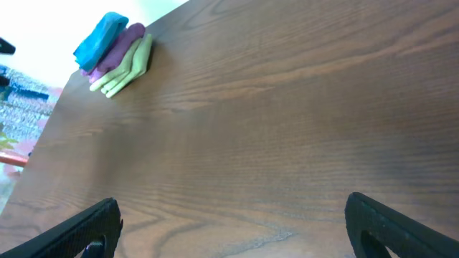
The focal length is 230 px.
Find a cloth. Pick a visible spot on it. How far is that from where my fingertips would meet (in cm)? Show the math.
Where the fingertips would meet: pixel (226, 213), depth ≈ 9.5 cm
Cloth: pixel (91, 49), depth ≈ 53.3 cm
Forward = object depth - fingertip depth = 53.3 - 9.5 = 43.8 cm
Right of the fingertips ≈ -31.4 cm
Down from the fingertips ≈ -21.6 cm
Distance = sqrt(forward^2 + right^2 + down^2) = sqrt(43.8^2 + (-31.4)^2 + (-21.6)^2) = 58.1 cm
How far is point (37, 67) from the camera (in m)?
1.002
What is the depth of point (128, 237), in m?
0.357
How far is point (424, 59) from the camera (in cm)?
22.2
